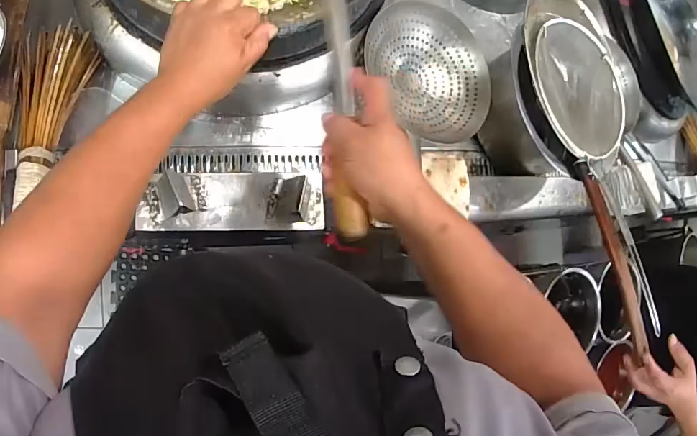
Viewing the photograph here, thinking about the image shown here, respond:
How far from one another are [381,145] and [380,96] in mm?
62

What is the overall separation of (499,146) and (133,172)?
652mm

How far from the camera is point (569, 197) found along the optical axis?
0.805 meters

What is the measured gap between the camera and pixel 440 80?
730mm

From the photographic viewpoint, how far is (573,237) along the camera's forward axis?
1.820 meters

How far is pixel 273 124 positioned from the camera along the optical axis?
3.383 ft

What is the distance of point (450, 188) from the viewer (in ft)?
2.067

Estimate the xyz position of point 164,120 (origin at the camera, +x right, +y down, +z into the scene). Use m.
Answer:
(-0.152, -0.081, 0.341)

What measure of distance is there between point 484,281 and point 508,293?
0.023 m

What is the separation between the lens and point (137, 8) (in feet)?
1.597

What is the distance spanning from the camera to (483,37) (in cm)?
77.9

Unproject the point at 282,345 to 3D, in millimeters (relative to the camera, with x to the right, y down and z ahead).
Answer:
(-29, 60, 200)

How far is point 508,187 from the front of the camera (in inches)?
29.14

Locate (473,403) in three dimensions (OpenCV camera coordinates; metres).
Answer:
(0.070, 0.098, 0.216)

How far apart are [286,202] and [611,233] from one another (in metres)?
0.502

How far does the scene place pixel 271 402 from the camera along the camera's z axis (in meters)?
0.177

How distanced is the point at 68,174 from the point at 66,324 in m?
0.105
